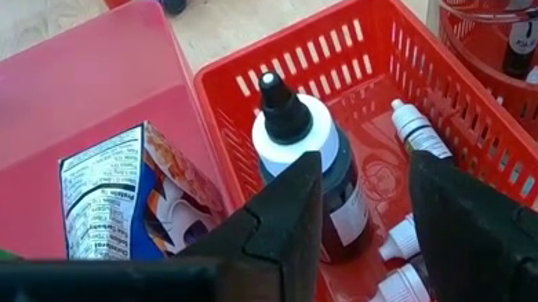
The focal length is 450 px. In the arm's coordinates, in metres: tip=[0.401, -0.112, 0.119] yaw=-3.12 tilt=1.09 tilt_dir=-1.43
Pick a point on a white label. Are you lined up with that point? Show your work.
White label: pixel (349, 217)
Going straight down, the gripper lands at: (397, 290)
Gap right in the image: about -0.014 m
Gap up in the image: about 0.019 m
Image right, in the arm's axes = (cos(yaw), sin(yaw)) = (cos(-3.12), sin(-3.12)) = (-1.000, -0.022)
Image up, in the arm's axes = (-sin(yaw), cos(yaw)) = (0.022, -1.000)
Move = gap right * image right + gap up * image up = -0.014 * (-1.000, -0.022) + 0.019 * (0.022, -1.000) = (0.014, -0.019) m
Target = tip + move = (0.401, -0.112) + (0.014, -0.019) = (0.415, -0.131) m
Distance to move = sqrt(0.014^2 + (-0.019)^2) = 0.024 m
Lined up (within 0.02 m)? 0.024 >= 0.02, so no
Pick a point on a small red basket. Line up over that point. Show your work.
Small red basket: pixel (484, 142)
Going straight down, the gripper lands at: (397, 290)
Gap right in the image: about 0.045 m
Gap up in the image: about 0.048 m
Image right, in the arm's axes = (cos(yaw), sin(yaw)) = (cos(-3.12), sin(-3.12)) = (-1.000, -0.022)
Image up, in the arm's axes = (-sin(yaw), cos(yaw)) = (0.022, -1.000)
Move = gap right * image right + gap up * image up = 0.045 * (-1.000, -0.022) + 0.048 * (0.022, -1.000) = (-0.044, -0.049) m
Target = tip + move = (0.401, -0.112) + (-0.044, -0.049) = (0.357, -0.161) m
Distance to move = sqrt((-0.044)^2 + (-0.049)^2) = 0.066 m
Lined up to begin with (within 0.02 m)? 0.066 >= 0.02, so no
